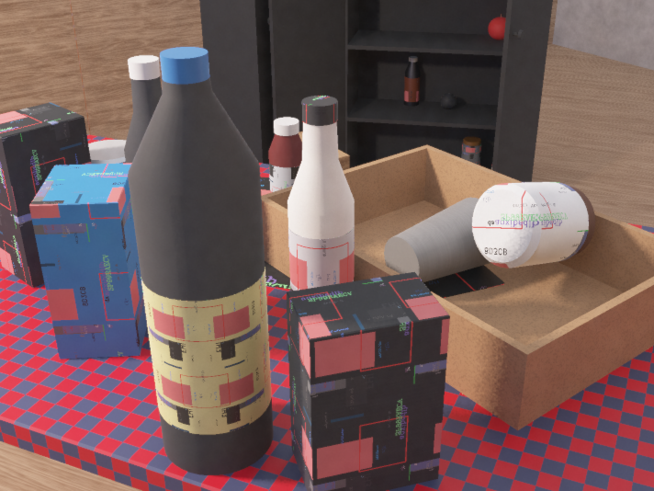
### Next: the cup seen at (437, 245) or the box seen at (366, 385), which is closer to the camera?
the box

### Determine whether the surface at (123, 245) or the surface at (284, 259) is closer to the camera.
the surface at (123, 245)

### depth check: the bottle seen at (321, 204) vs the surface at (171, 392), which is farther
the bottle seen at (321, 204)

